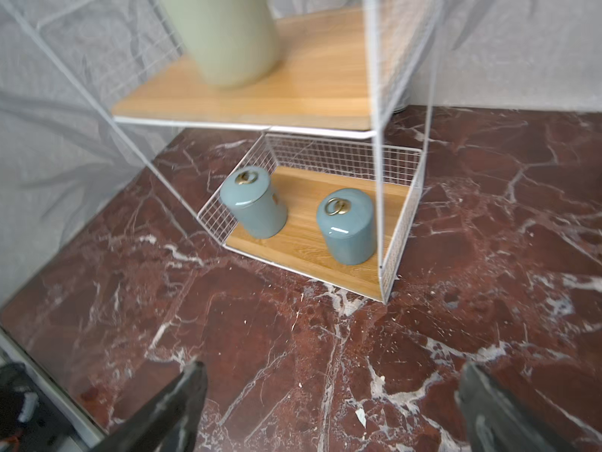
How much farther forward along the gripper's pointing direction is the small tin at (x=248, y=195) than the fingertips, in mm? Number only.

289

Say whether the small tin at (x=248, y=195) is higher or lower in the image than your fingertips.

higher

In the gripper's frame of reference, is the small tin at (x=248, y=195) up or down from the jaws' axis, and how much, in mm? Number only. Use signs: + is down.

38

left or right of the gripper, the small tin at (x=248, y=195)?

left

